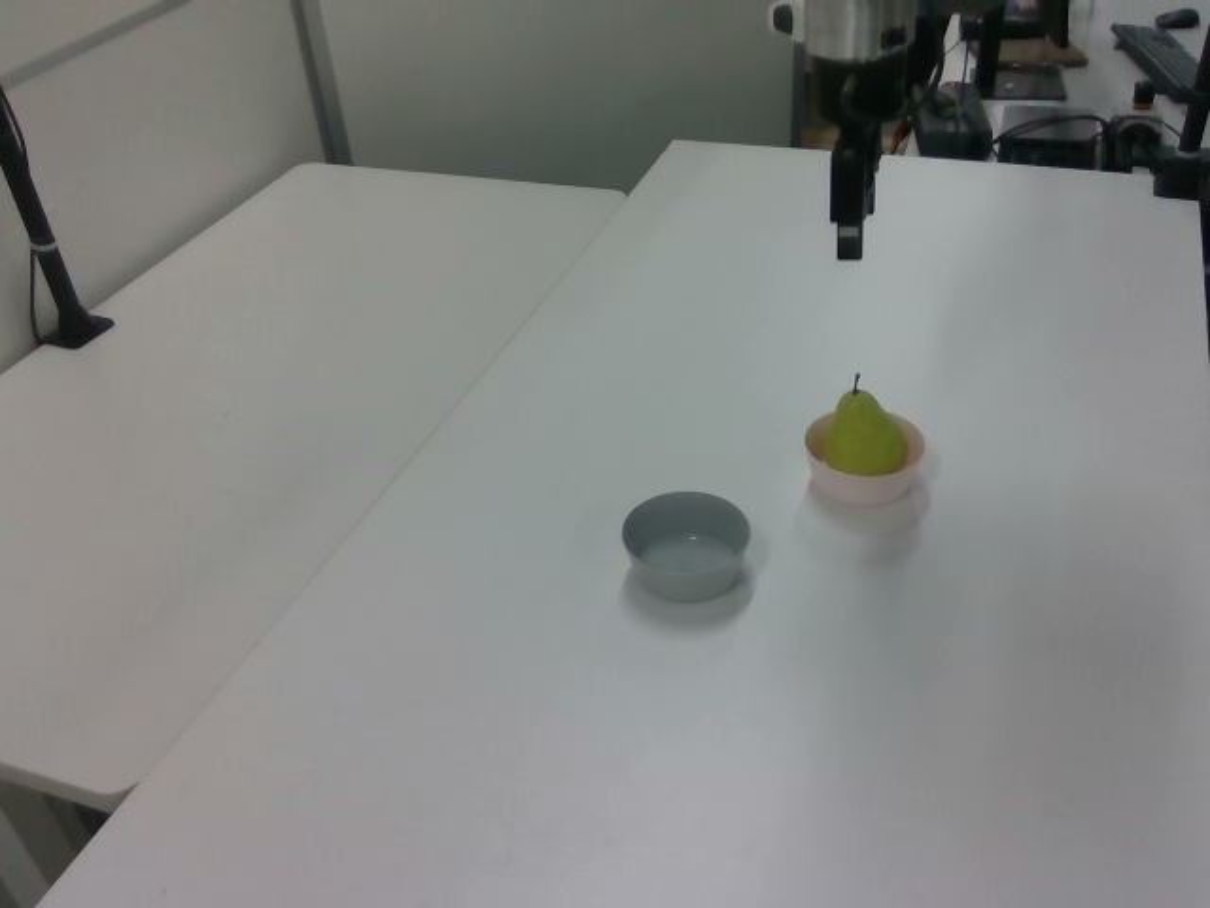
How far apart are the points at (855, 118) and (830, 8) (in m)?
0.090
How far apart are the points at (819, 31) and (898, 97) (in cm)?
8.8
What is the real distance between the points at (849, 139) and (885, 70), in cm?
5.9
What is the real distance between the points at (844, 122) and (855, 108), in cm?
1.4
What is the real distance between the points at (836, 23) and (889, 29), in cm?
4.1
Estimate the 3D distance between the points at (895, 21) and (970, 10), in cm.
10.2
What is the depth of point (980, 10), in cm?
79.3
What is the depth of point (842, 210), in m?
0.951
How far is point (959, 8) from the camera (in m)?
0.798
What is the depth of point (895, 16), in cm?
88.6
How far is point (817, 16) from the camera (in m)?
0.901
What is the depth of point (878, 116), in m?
0.935
